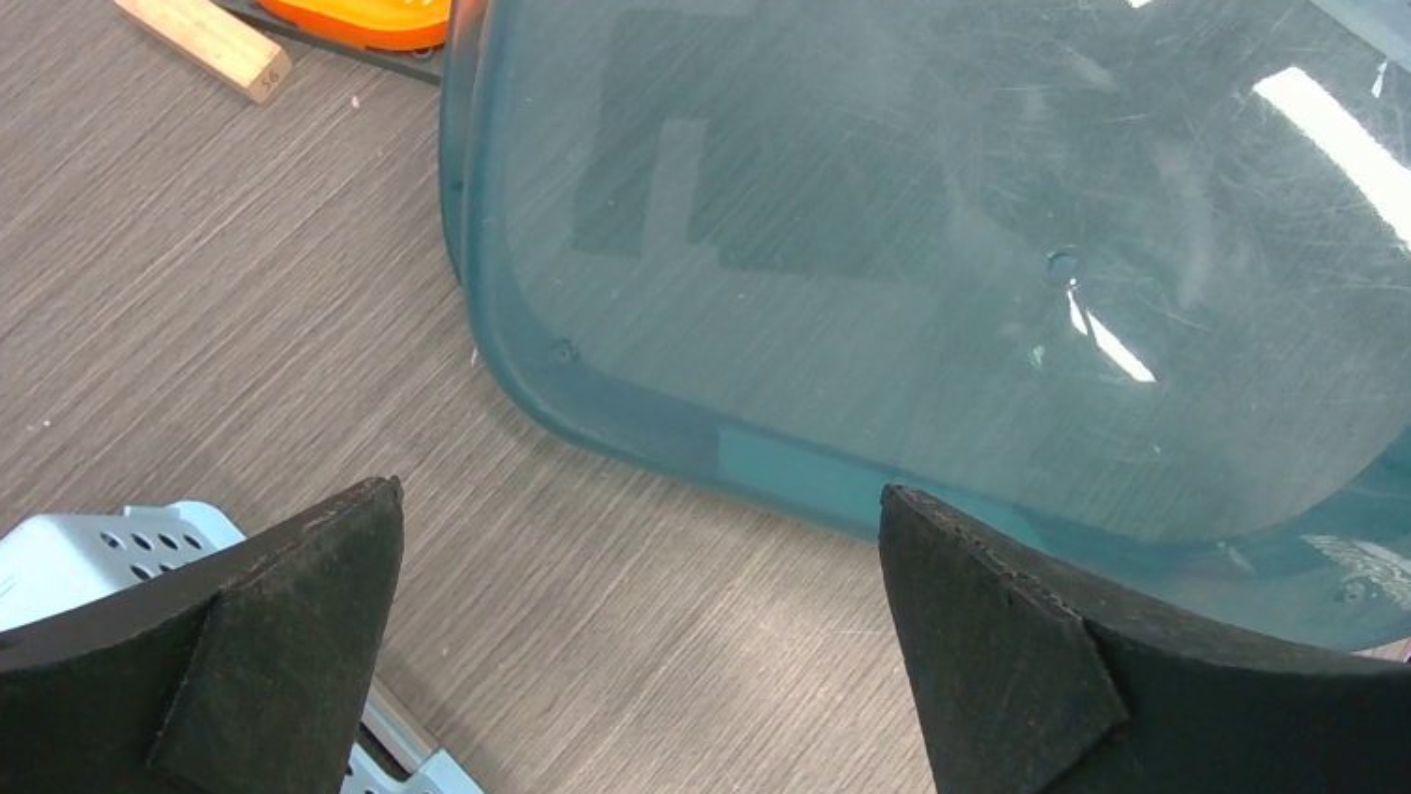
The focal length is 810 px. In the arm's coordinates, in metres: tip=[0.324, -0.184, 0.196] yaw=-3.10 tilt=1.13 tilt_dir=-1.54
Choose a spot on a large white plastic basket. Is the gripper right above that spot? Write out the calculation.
Large white plastic basket: at (66, 560)
Going straight down, the gripper lands at: (634, 562)
Error right in the picture ≈ -0.167 m
Error up in the picture ≈ -0.005 m
Picture right, in the arm's axes = (cos(yaw), sin(yaw)) = (cos(-3.10), sin(-3.10)) = (-0.999, -0.042)
Picture up, in the arm's axes = (-sin(yaw), cos(yaw)) = (0.042, -0.999)
Move = error right · picture right + error up · picture up = -0.167 · (-0.999, -0.042) + (-0.005) · (0.042, -0.999) = (0.167, 0.012) m
Target = tip + move = (0.324, -0.184) + (0.167, 0.012) = (0.491, -0.172) m
Distance to move = √(0.167² + 0.012²) = 0.167 m
Lined up (within 0.02 m)? 0.167 ≥ 0.02, so no
